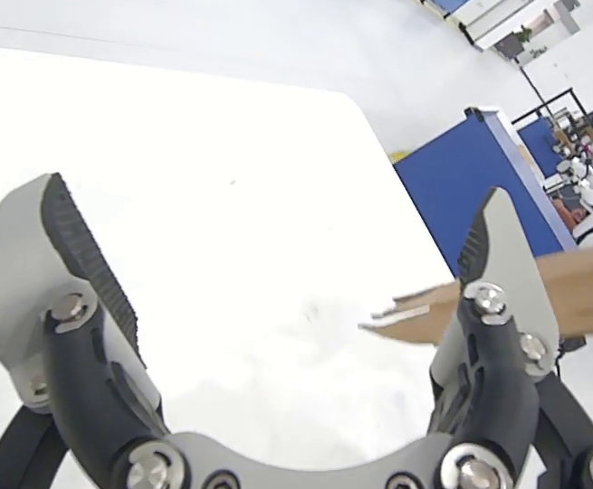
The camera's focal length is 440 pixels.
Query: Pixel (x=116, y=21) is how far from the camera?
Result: 145.4 centimetres.
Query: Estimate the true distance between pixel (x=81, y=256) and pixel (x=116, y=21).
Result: 168.1 centimetres.
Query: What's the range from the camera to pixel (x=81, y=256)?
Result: 9.5 centimetres.
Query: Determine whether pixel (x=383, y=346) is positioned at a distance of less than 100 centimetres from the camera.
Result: Yes.
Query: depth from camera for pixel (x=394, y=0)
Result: 476.0 centimetres.
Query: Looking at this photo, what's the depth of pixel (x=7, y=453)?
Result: 8.5 centimetres.
